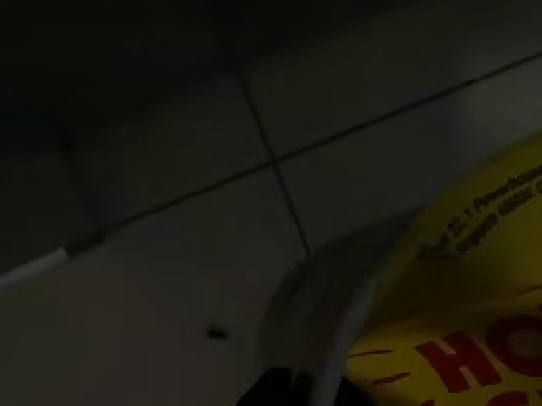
Point (426,345) lies at roughly 13.9 cm from the camera.
Of point (510,334) and point (349,131), the camera is farther from point (349,131).
The camera is separated from point (498,326) by 13.5 cm.
The range from the camera to point (512,391) is 13.9 cm.
